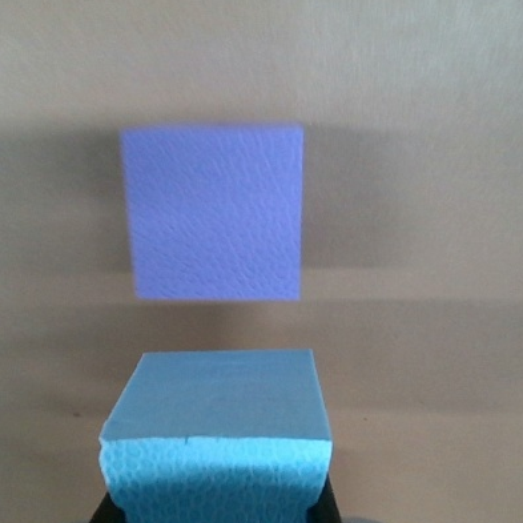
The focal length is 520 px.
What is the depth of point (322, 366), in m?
0.274
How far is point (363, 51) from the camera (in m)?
0.216
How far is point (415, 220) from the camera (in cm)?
24.2
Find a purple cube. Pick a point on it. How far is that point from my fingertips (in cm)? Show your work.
Where the fingertips would meet: at (223, 495), depth ≈ 16.4 cm
Purple cube: at (216, 210), depth ≈ 18.5 cm
Forward = object depth - fingertip depth = 18.5 - 16.4 = 2.1 cm
Right of the fingertips ≈ -0.4 cm
Down from the fingertips ≈ -9.5 cm
Total distance = √(forward² + right² + down²) = √(2.1² + (-0.4)² + (-9.5)²) = 9.7 cm
